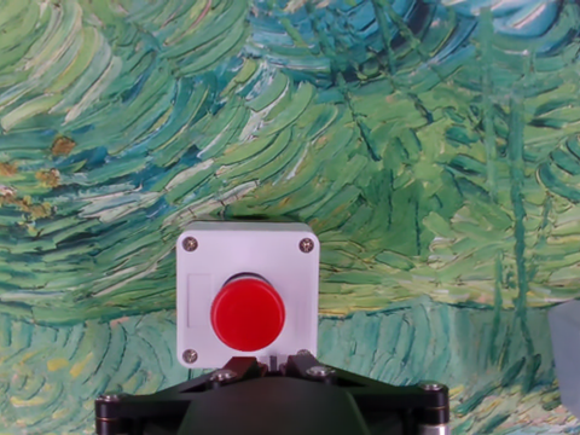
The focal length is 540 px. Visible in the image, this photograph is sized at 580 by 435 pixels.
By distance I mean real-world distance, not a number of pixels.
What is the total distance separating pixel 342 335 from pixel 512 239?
124mm

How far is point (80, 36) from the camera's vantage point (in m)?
0.320

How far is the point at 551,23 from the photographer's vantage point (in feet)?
1.095

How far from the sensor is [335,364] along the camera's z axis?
35.5 centimetres

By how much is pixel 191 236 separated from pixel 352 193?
0.115m

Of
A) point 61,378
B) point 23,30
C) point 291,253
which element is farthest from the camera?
point 61,378

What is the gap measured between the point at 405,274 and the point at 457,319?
45mm

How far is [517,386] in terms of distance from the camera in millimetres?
364

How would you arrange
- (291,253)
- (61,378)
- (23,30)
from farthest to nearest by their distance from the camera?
(61,378) → (23,30) → (291,253)

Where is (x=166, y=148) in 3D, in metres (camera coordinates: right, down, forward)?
(-0.075, -0.042, 0.331)

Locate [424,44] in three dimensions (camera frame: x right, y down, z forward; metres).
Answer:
(0.080, -0.104, 0.331)

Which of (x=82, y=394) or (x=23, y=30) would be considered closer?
(x=23, y=30)

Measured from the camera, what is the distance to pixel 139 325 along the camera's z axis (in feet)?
1.130

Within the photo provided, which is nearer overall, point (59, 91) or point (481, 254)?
point (59, 91)

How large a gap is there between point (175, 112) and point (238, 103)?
0.125ft

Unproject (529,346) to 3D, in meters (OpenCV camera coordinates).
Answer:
(0.156, 0.084, 0.361)

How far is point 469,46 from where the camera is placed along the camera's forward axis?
0.333 m

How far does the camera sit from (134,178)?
0.332 m

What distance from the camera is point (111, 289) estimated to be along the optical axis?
341 millimetres

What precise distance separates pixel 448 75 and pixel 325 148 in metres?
0.086

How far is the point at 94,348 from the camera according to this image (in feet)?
1.124

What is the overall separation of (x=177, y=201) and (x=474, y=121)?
7.44 inches
